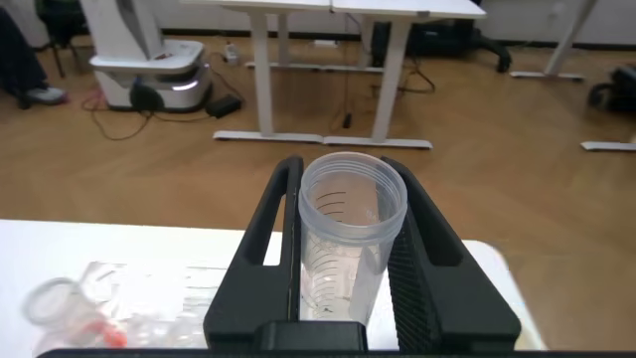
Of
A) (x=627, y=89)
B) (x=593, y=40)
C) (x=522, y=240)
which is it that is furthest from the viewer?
(x=593, y=40)

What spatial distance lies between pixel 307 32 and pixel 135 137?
1.958 m

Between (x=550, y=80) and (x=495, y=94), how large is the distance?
2.021ft

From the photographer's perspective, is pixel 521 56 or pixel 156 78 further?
pixel 521 56

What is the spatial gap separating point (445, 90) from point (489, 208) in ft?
3.769

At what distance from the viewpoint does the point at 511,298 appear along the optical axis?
356 millimetres

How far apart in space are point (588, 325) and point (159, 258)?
1347 mm

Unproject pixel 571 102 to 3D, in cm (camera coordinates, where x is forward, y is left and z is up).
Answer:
(222.9, -179.1, 55.4)

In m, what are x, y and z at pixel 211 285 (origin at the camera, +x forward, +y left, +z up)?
(0.356, 0.115, -0.114)

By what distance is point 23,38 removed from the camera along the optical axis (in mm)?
1898

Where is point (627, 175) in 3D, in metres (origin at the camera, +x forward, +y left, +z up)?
(1.655, -1.618, 0.035)

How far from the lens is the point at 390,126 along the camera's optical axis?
1930 millimetres

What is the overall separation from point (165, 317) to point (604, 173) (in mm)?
2143

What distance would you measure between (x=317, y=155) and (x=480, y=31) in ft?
6.965

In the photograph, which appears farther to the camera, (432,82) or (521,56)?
(521,56)

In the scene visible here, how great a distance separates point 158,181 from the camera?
1.507 meters

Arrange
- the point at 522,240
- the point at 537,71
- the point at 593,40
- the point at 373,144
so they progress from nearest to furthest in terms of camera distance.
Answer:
the point at 522,240
the point at 373,144
the point at 537,71
the point at 593,40

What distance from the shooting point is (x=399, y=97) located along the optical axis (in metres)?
2.198

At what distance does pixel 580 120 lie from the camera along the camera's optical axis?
205.1 centimetres

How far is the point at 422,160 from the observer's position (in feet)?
5.559

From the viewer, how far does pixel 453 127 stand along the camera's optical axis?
1.944 metres

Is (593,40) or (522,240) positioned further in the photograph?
(593,40)

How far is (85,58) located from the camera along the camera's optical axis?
2.506 meters
